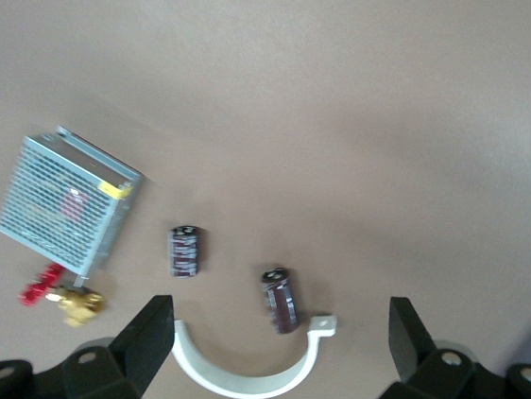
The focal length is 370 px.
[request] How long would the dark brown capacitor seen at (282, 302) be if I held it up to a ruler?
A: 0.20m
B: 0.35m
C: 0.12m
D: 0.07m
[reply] D
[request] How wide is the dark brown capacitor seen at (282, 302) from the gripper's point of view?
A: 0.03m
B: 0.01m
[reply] A
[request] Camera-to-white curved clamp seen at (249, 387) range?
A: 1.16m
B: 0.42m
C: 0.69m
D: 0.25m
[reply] B
